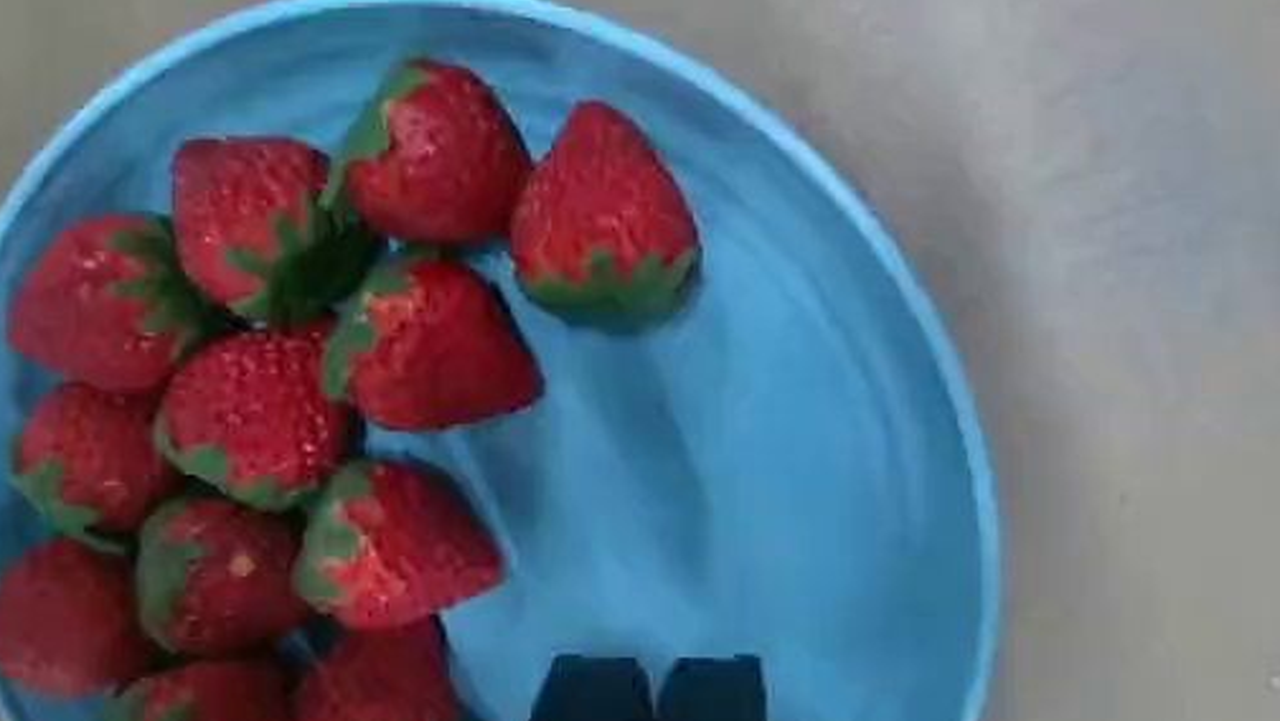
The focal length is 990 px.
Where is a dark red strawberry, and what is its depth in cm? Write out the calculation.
Pixel: (62, 633)
Edge pixels: (40, 547), (81, 694)
Apparent span = √((81 - 40)² + (694 - 547)²) = 153 px
Actual span ≈ 2.9 cm
Distance = focal length · actual span / apparent span = 990 · 2.9 / 153 = 18.8 cm
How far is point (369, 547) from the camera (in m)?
0.168
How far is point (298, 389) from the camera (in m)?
0.172
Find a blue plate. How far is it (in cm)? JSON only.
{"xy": [755, 476], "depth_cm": 18.5}
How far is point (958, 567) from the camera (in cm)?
16.8
